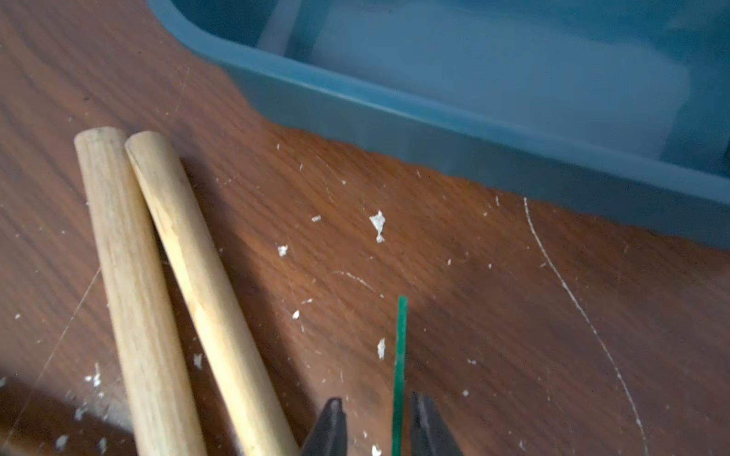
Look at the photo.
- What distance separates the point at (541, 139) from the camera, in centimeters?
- 10.3 centimeters
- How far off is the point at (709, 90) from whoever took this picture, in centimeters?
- 17.7 centimeters
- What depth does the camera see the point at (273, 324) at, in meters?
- 0.158 meters
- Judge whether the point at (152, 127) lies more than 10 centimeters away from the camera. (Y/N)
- Y
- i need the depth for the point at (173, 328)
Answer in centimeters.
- 14.3 centimeters
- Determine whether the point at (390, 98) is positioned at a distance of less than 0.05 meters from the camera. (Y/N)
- N
